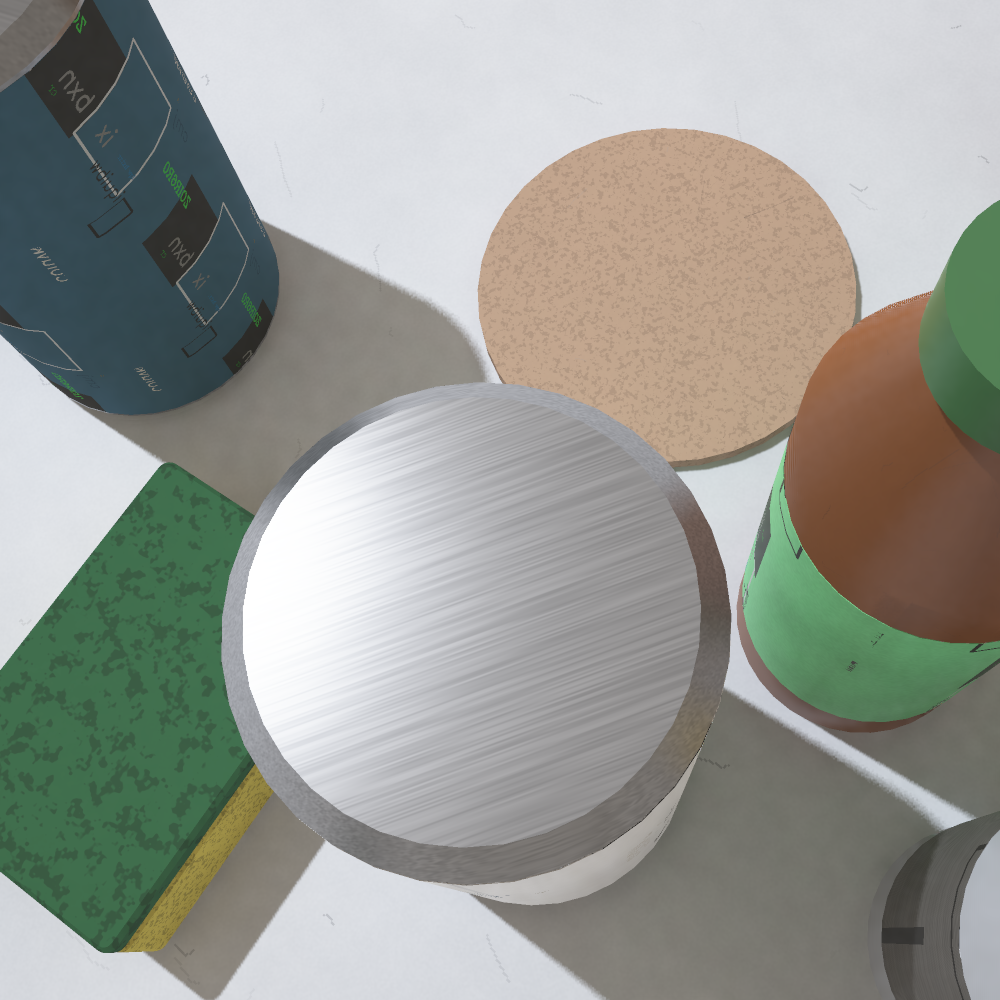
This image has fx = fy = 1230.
**Between the can at <480, 641> and the coaster at <669, 288>, how far is it?**
167 millimetres.

**How far away from the viewer does the can at <480, 641> sit?**
153 millimetres.

**Distance of the spot at <834, 486> from the lens?**
171 millimetres.

**As seen in the photo, which lies farther from the camera: the coaster at <669, 288> or the spot at <586, 890>?**
The coaster at <669, 288>.

